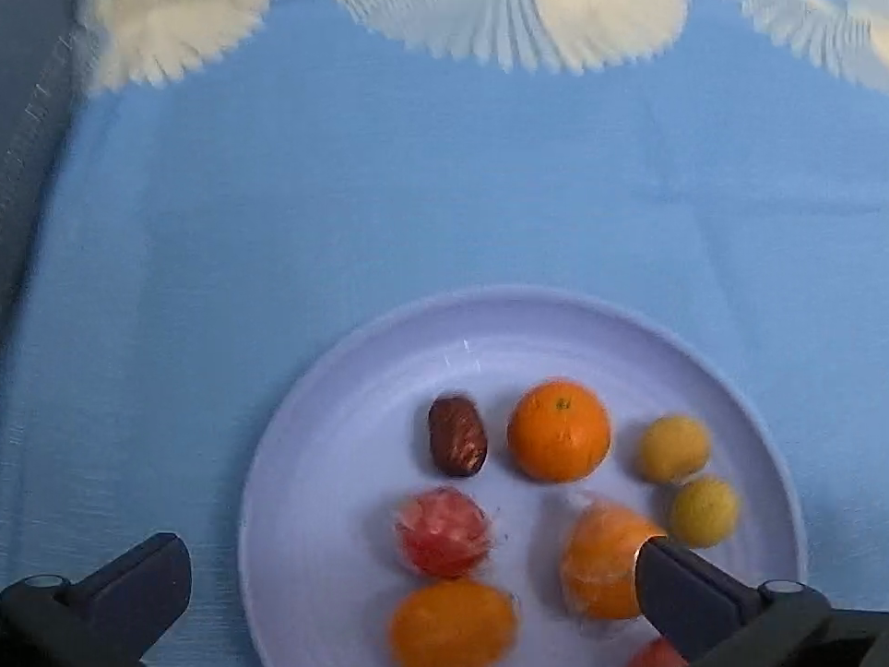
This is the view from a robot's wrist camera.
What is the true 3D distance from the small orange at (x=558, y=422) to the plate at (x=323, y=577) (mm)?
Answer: My estimate is 96 mm.
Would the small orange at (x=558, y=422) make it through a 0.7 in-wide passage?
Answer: no
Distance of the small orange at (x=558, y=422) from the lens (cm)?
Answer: Around 23.6 cm.
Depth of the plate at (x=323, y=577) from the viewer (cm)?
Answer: It's 22.2 cm away.
